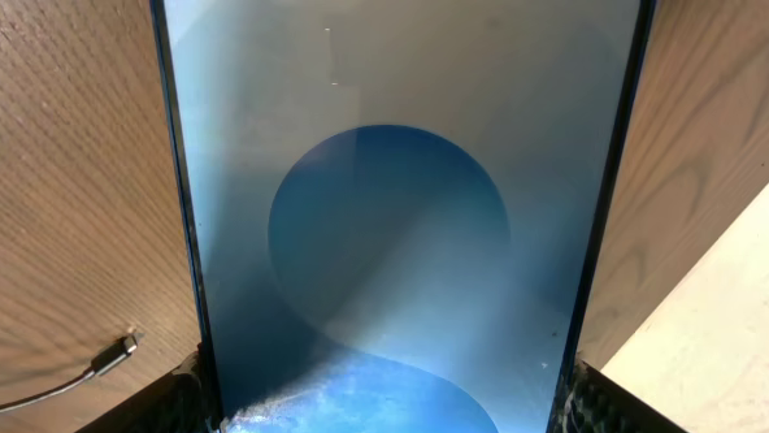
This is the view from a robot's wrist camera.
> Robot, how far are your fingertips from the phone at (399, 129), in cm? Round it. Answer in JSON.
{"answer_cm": 6}
